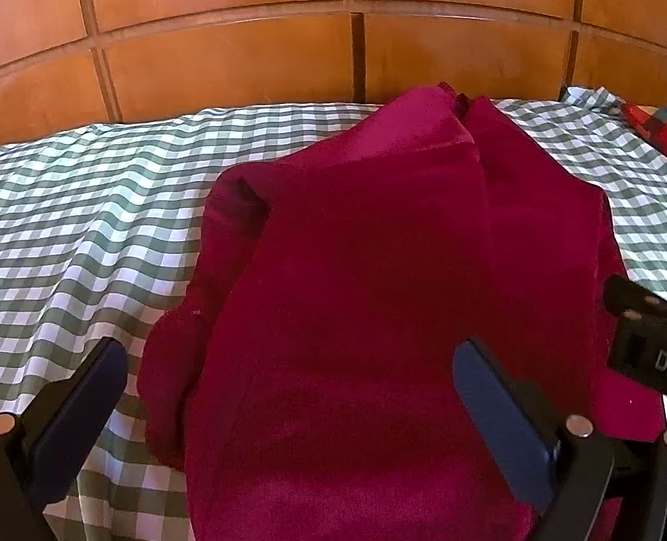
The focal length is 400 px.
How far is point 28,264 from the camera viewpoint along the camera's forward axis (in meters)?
0.311

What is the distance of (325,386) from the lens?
0.535ft

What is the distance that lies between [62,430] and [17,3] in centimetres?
71.8

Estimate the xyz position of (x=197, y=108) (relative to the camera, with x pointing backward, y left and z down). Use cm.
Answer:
(-58.9, 21.9, -26.3)

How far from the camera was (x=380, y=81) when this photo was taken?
58.6 cm

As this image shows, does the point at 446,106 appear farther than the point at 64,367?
Yes

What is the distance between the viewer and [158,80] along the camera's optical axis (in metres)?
0.542

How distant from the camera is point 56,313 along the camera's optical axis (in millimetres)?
249

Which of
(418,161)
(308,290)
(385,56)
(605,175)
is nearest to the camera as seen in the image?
(308,290)

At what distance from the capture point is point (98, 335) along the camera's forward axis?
24.5cm

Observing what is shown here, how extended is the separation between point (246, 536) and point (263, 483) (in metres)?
0.022

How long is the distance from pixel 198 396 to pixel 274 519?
0.069 metres

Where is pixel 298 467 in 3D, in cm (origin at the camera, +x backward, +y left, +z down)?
(-13.6, 1.1, 7.4)

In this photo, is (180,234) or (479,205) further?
(180,234)

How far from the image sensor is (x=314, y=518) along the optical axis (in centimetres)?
12.1

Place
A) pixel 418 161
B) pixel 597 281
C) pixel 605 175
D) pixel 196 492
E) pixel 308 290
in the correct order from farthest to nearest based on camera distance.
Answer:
pixel 605 175, pixel 418 161, pixel 597 281, pixel 308 290, pixel 196 492

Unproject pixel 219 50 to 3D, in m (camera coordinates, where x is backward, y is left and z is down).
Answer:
(-0.526, 0.168, -0.335)

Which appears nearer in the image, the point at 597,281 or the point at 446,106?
the point at 597,281

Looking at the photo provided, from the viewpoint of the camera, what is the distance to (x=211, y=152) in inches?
17.28

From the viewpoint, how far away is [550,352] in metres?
0.191

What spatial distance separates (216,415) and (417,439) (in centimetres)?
8.2

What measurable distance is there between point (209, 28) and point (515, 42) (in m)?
0.502

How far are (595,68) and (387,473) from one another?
803mm
